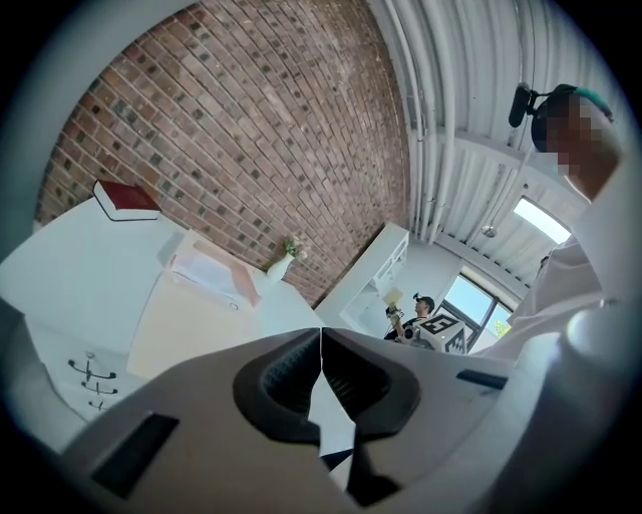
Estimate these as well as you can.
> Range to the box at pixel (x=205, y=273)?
47.3 cm
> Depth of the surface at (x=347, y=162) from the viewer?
99.3 cm
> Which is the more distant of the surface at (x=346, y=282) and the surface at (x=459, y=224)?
the surface at (x=459, y=224)
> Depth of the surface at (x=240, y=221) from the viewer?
76.3 cm
